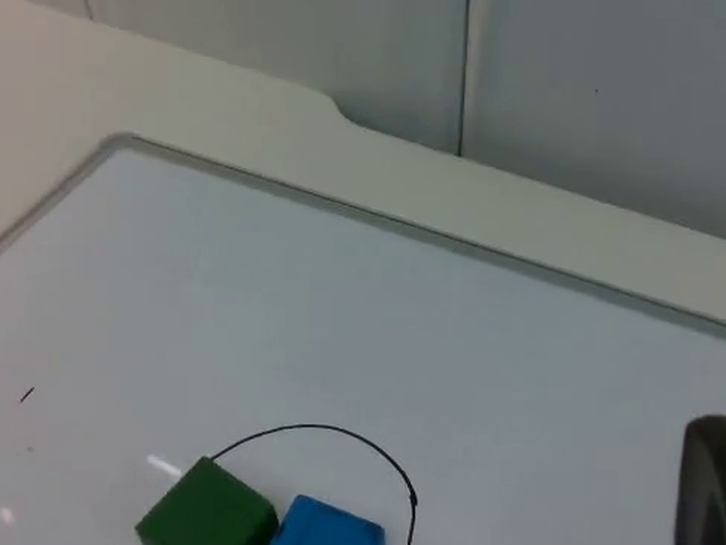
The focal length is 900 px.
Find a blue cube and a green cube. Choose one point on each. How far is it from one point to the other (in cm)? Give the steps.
Blue cube: at (320, 535), depth ≈ 44.9 cm
Green cube: at (211, 520), depth ≈ 45.6 cm
Offset across the image ≈ 5.5 cm
Depth offset = 45.6 - 44.9 = 0.7 cm
Total distance = sqrt(offset across the image^2 + depth offset^2) = sqrt(5.5^2 + 0.7^2) = 5.5 cm
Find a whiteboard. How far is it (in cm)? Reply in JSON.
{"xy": [185, 304], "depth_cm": 62.6}
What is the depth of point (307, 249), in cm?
66.5
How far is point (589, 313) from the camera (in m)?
0.622
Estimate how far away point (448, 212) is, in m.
0.701
